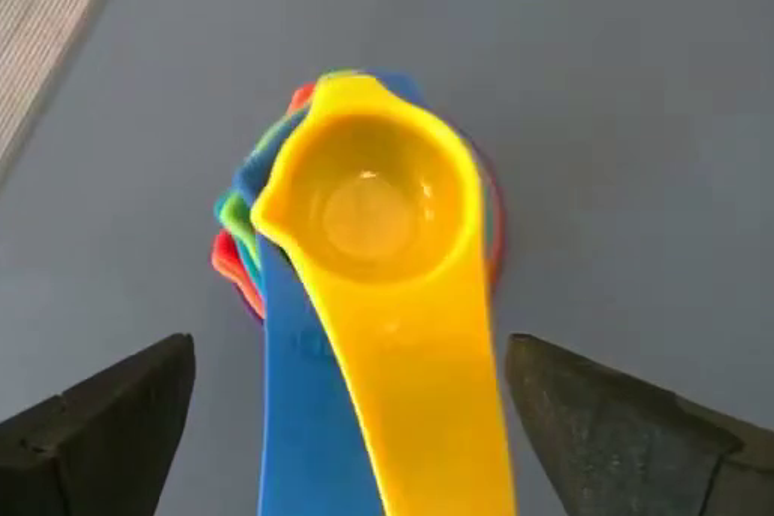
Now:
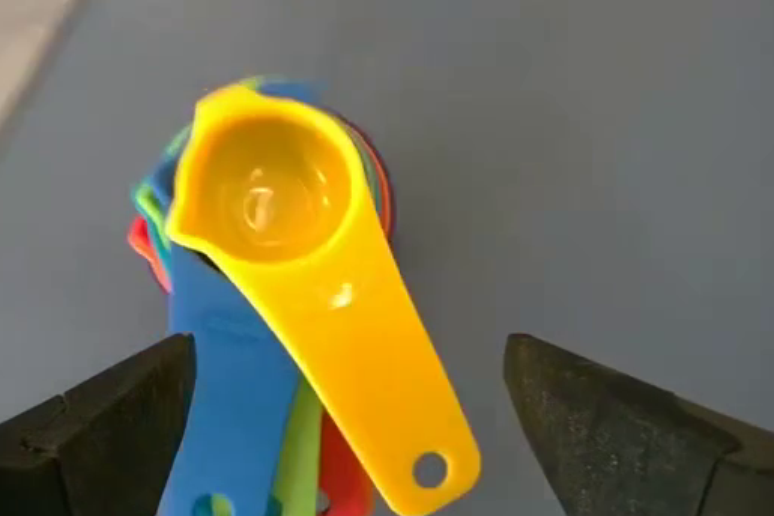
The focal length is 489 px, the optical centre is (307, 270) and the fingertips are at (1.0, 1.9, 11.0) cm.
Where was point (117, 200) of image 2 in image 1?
[178, 178]
